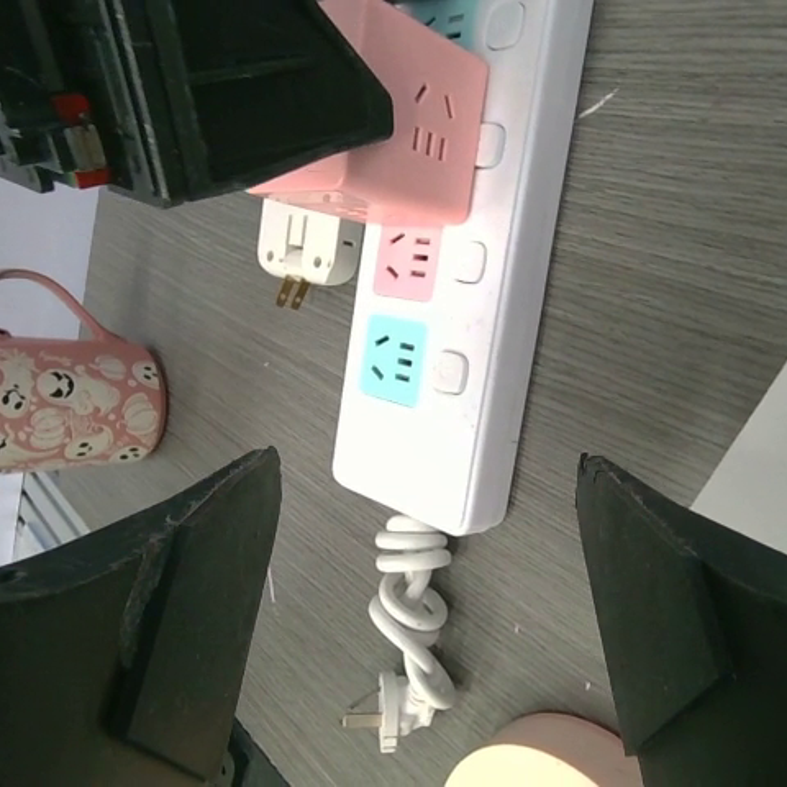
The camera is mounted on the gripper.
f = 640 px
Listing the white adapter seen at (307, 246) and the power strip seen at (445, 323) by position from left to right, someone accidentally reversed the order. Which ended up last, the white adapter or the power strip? The white adapter
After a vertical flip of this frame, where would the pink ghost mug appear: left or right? Left
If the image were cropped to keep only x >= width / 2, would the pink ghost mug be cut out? Yes
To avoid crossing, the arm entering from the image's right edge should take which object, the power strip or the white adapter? The power strip
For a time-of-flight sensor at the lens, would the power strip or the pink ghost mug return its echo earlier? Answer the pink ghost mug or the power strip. The power strip
